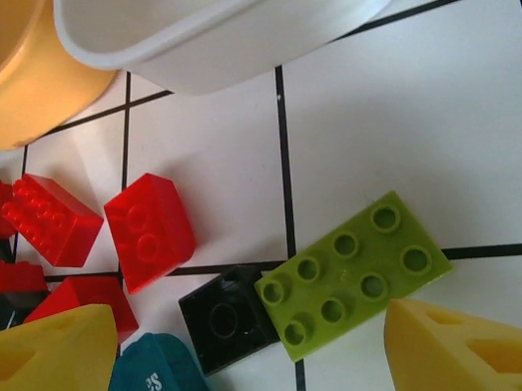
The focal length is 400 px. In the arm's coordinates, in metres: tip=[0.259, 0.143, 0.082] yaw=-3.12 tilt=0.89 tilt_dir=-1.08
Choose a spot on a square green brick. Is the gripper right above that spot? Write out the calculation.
Square green brick: at (377, 257)
Spot straight below the gripper: (322, 315)
Gap right in the image ~ 0.020 m
Gap up in the image ~ 0.019 m
Image right, in the arm's axes = (cos(yaw), sin(yaw)) = (cos(-3.12), sin(-3.12)) = (-1.000, -0.022)
Image up, in the arm's axes = (-sin(yaw), cos(yaw)) = (0.022, -1.000)
Move = gap right * image right + gap up * image up = 0.020 * (-1.000, -0.022) + 0.019 * (0.022, -1.000) = (-0.020, -0.019) m
New position = tip + move = (0.259, 0.143) + (-0.020, -0.019) = (0.239, 0.124) m
Distance to move = sqrt((-0.020)**2 + (-0.019)**2) = 0.028 m
Lined up (within 0.02 m)? 0.028 >= 0.02, so no
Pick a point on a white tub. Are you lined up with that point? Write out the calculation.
White tub: at (130, 14)
Spot straight below the gripper: (322, 315)
Gap right in the image ~ -0.090 m
Gap up in the image ~ 0.153 m
Image right, in the arm's axes = (cos(yaw), sin(yaw)) = (cos(-3.12), sin(-3.12)) = (-1.000, -0.022)
Image up, in the arm's axes = (-sin(yaw), cos(yaw)) = (0.022, -1.000)
Move = gap right * image right + gap up * image up = -0.090 * (-1.000, -0.022) + 0.153 * (0.022, -1.000) = (0.093, -0.151) m
New position = tip + move = (0.259, 0.143) + (0.093, -0.151) = (0.352, -0.008) m
Distance to move = sqrt(0.093**2 + (-0.151)**2) = 0.177 m
Lined up (within 0.02 m)? 0.177 >= 0.02, so no
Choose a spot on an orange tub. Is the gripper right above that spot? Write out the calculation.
Orange tub: at (1, 83)
Spot straight below the gripper: (322, 315)
Gap right in the image ~ -0.142 m
Gap up in the image ~ 0.111 m
Image right, in the arm's axes = (cos(yaw), sin(yaw)) = (cos(-3.12), sin(-3.12)) = (-1.000, -0.022)
Image up, in the arm's axes = (-sin(yaw), cos(yaw)) = (0.022, -1.000)
Move = gap right * image right + gap up * image up = -0.142 * (-1.000, -0.022) + 0.111 * (0.022, -1.000) = (0.144, -0.108) m
New position = tip + move = (0.259, 0.143) + (0.144, -0.108) = (0.403, 0.035) m
Distance to move = sqrt(0.144**2 + (-0.108)**2) = 0.180 m
Lined up (within 0.02 m)? 0.180 >= 0.02, so no
